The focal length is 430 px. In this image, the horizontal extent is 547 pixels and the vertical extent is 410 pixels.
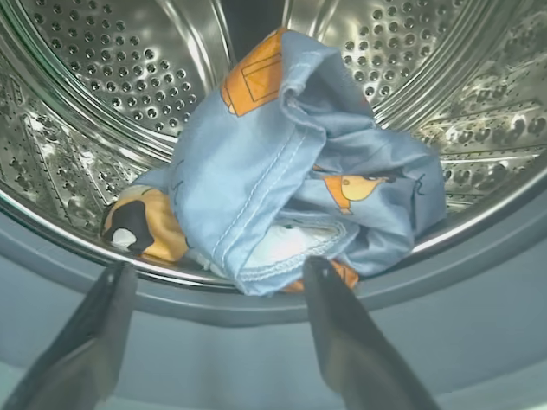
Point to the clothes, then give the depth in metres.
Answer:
[282,171], 0.167 metres

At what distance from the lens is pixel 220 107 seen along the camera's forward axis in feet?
0.571

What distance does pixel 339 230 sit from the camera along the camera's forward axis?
0.594 feet

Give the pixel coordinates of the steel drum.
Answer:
(93, 25)

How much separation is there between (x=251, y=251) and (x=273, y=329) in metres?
0.035

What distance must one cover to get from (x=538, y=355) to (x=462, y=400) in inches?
1.07

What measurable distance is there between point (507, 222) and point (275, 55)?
0.113m

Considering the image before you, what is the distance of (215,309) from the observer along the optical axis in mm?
177

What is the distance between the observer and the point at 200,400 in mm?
144

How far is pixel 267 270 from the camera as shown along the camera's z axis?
0.565 feet

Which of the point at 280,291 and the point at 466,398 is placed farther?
the point at 280,291

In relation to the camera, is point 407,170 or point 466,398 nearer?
point 466,398

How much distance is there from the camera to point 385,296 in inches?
7.21

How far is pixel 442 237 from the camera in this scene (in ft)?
0.619

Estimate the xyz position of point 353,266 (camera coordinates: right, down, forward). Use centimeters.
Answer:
(3.5, 2.7, 19.0)

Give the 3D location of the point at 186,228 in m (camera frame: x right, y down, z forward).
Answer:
(-0.036, 0.010, 0.173)

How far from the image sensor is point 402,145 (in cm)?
18.8

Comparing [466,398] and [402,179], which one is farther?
[402,179]

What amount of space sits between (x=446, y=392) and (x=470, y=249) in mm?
59
